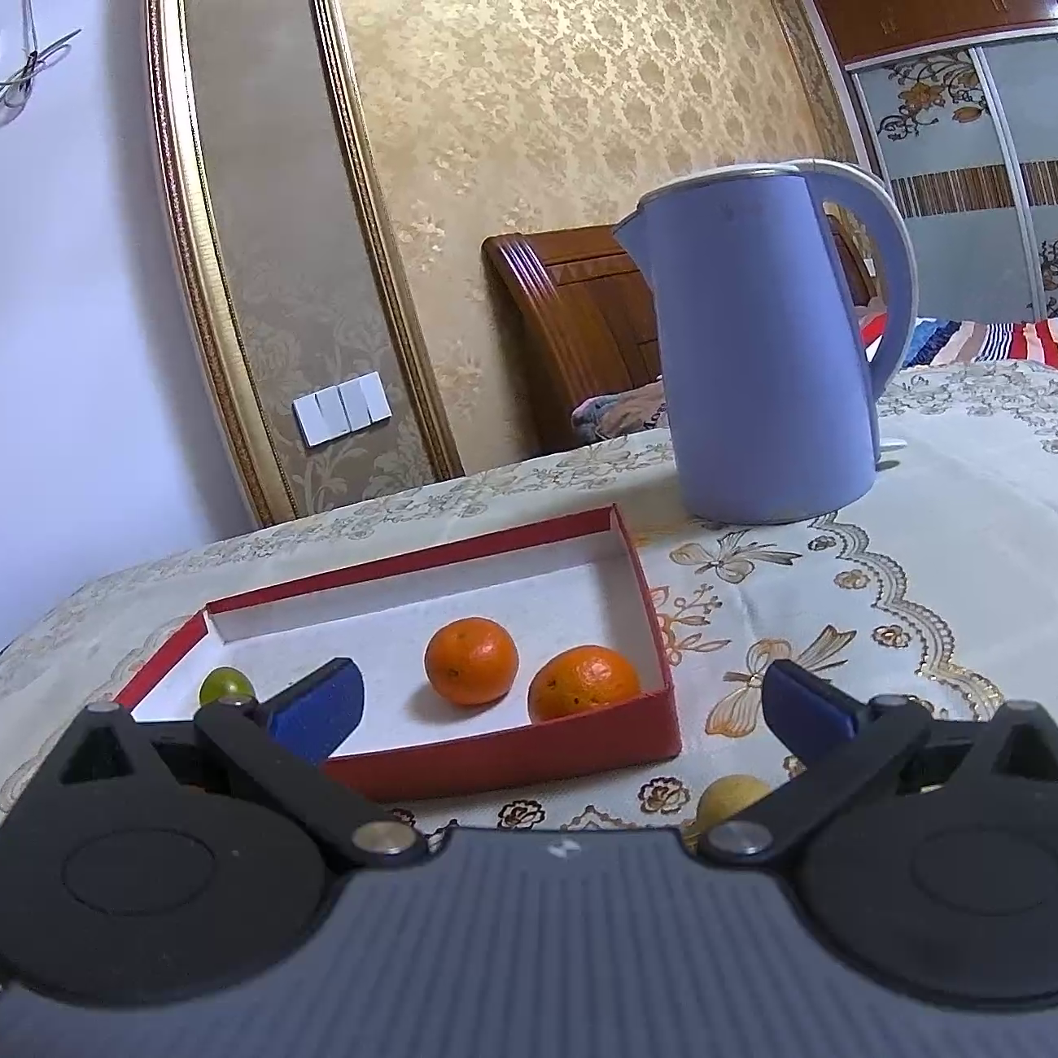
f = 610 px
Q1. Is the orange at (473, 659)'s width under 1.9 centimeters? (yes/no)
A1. no

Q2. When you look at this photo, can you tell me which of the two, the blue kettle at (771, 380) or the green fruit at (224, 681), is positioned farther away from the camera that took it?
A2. the blue kettle

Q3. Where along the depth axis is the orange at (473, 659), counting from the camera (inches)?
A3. 10.6 inches

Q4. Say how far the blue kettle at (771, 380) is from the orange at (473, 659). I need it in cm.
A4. 24.9 centimeters

